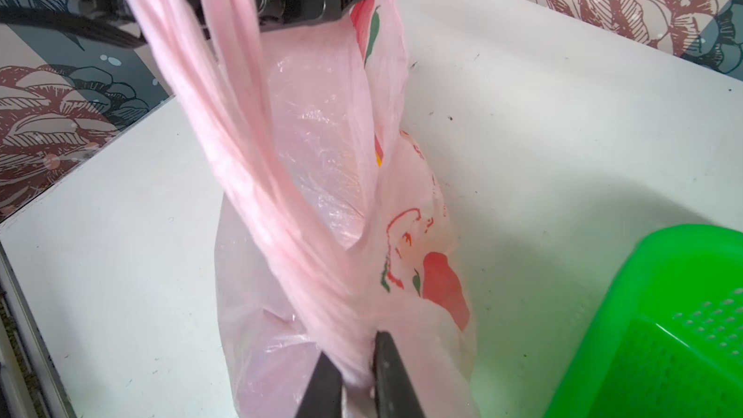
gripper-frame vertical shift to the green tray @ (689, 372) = Down 153 mm.
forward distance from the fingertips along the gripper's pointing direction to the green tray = 92 mm.
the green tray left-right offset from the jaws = Right 256 mm.
